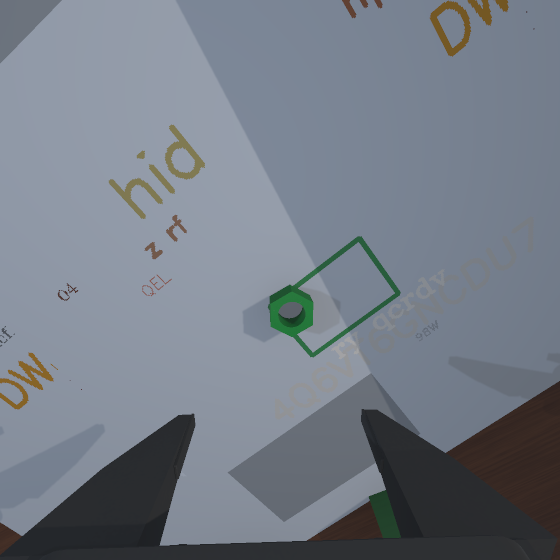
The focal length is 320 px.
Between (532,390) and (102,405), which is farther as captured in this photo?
(532,390)

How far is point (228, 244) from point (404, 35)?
144mm

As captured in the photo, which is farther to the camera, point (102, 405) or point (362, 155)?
point (102, 405)

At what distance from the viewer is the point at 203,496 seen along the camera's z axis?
0.807 feet

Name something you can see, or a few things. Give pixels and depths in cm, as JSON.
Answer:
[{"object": "nut", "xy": [296, 321], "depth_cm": 20.1}]

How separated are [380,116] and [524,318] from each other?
167 millimetres

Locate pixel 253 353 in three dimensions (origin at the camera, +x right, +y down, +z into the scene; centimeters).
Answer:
(-1.8, 4.9, 21.3)

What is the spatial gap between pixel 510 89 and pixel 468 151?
37 millimetres

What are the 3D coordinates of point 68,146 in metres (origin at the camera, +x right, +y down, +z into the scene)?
(-0.112, -0.071, 0.170)

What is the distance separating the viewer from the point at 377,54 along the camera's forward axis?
0.168m

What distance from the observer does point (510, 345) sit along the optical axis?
225 mm

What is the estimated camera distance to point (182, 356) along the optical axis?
0.691ft

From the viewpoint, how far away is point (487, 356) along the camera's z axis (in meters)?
0.227

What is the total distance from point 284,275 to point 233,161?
0.237ft

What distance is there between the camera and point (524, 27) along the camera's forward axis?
0.169 meters

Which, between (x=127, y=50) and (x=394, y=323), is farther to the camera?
(x=394, y=323)

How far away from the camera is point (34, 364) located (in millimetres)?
205

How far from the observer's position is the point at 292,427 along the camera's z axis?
0.233 m
